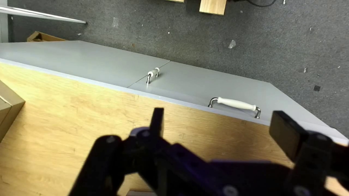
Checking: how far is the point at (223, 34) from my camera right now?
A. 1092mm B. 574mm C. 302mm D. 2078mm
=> A
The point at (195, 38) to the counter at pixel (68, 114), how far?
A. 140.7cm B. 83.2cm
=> B
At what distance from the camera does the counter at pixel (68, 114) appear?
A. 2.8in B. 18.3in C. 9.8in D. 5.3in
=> B
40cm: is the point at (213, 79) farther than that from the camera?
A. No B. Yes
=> B
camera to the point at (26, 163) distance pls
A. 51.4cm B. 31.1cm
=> A
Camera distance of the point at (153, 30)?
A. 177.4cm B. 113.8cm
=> B
